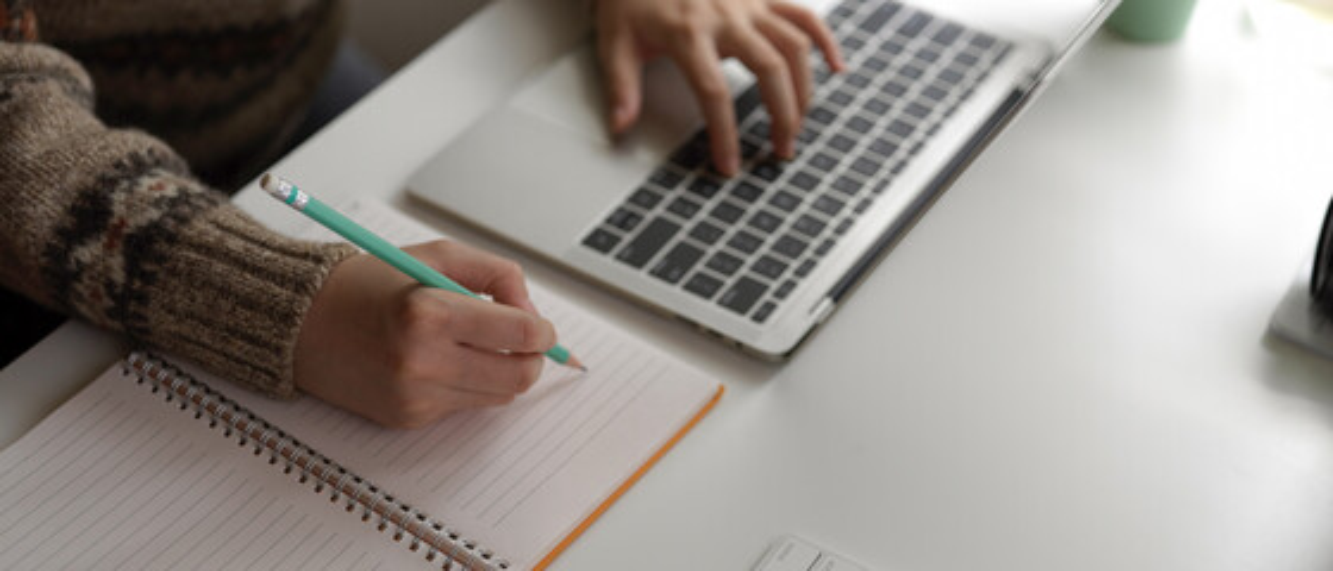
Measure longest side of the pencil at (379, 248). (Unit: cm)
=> 16.5 cm
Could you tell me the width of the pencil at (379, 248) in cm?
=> 0.7 cm
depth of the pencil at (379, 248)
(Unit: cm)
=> 92.7 cm
